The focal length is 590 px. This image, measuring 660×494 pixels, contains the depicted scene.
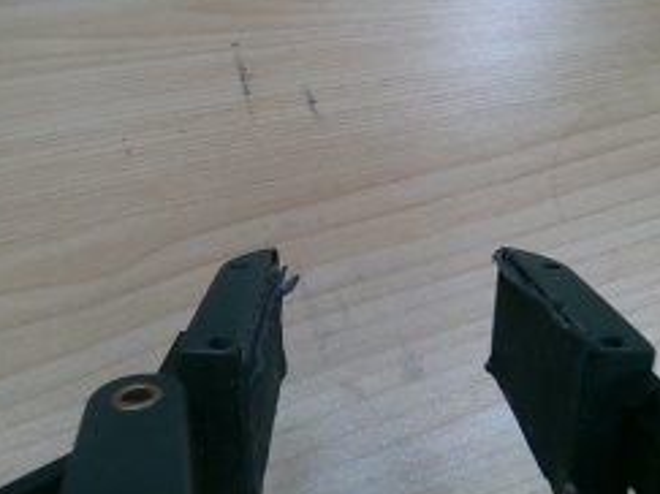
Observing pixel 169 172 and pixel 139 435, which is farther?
pixel 169 172

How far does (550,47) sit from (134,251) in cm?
16.7

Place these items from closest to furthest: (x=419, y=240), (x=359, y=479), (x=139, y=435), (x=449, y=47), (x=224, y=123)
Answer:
(x=139, y=435) < (x=359, y=479) < (x=419, y=240) < (x=224, y=123) < (x=449, y=47)

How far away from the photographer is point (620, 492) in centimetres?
7.7

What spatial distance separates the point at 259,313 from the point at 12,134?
0.489ft

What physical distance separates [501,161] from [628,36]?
0.088 metres

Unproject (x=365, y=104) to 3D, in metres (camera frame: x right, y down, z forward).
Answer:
(0.012, -0.049, 0.202)

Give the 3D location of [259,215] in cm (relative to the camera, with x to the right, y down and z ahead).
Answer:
(-2.1, -0.9, 17.6)

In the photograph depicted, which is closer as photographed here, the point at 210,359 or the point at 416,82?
the point at 210,359

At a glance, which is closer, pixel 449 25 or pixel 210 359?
pixel 210 359

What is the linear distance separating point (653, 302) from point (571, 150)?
0.057 metres

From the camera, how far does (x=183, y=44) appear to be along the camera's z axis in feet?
0.712

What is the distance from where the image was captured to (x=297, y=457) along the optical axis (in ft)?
0.451

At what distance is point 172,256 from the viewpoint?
16.7 cm

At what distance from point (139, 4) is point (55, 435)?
0.547 feet

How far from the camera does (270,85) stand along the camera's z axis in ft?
0.676

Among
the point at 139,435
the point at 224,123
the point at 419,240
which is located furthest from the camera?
the point at 224,123

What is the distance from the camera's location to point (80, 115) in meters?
0.196

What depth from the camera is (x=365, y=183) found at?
18.3 cm

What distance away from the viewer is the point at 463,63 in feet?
0.705

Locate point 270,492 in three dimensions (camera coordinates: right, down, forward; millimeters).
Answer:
(-14, 56, 133)

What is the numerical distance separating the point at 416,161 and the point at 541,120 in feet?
0.158

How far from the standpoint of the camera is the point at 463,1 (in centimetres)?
23.6
